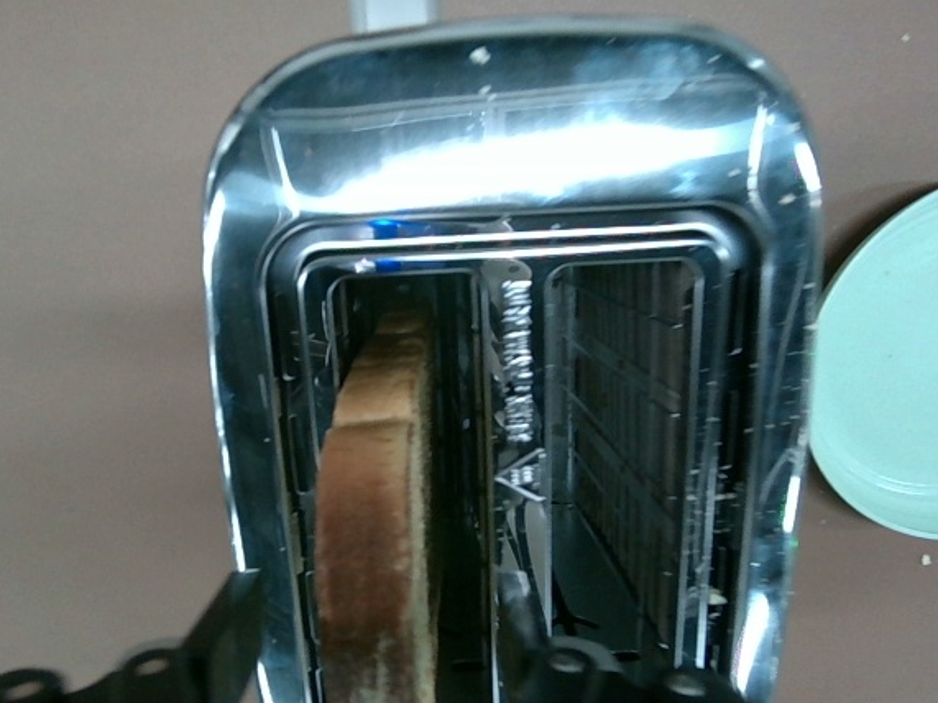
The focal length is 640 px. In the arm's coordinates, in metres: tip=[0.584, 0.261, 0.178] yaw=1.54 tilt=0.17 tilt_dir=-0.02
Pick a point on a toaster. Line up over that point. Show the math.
Toaster: at (593, 189)
Spot straight below the gripper: (377, 600)
Error right in the picture: about 0.052 m
Error up in the picture: about 0.102 m
Picture right, in the arm's axes = (cos(yaw), sin(yaw)) = (cos(1.54), sin(1.54)) = (0.031, 1.000)
Picture up, in the arm's axes = (-sin(yaw), cos(yaw)) = (-1.000, 0.031)
Move = error right * picture right + error up * picture up = 0.052 * (0.031, 1.000) + 0.102 * (-1.000, 0.031) = (-0.100, 0.055) m
Target = tip + move = (0.584, 0.261) + (-0.100, 0.055) = (0.484, 0.316) m
Distance to move = sqrt((-0.100)^2 + 0.055^2) = 0.114 m
Lined up before the move (within 0.02 m)? 0.114 >= 0.02, so no
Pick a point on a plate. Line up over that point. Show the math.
Plate: at (874, 418)
Spot straight below the gripper: (377, 600)
Error right in the picture: about 0.262 m
Error up in the picture: about -0.024 m (measured in the arm's xy plane; from this camera angle, the point appears above the landing spot)
Picture right, in the arm's axes = (cos(yaw), sin(yaw)) = (cos(1.54), sin(1.54)) = (0.031, 1.000)
Picture up, in the arm's axes = (-sin(yaw), cos(yaw)) = (-1.000, 0.031)
Move = error right * picture right + error up * picture up = 0.262 * (0.031, 1.000) + (-0.024) * (-1.000, 0.031) = (0.032, 0.261) m
Target = tip + move = (0.584, 0.261) + (0.032, 0.261) = (0.616, 0.522) m
Distance to move = sqrt(0.032^2 + 0.261^2) = 0.263 m
Lined up before the move (within 0.02 m)? 0.263 >= 0.02, so no
